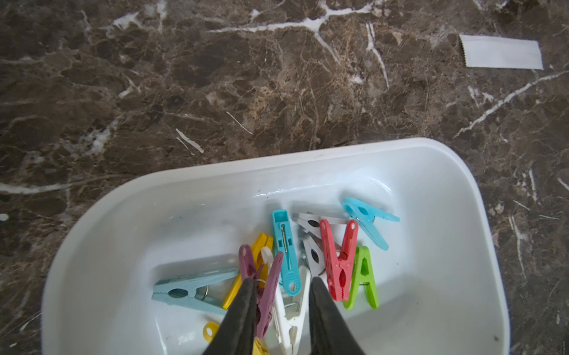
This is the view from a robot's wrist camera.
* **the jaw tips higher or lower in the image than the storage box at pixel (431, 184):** lower
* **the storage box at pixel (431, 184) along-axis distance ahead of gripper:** 8 centimeters
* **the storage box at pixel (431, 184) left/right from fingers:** 12 centimeters right
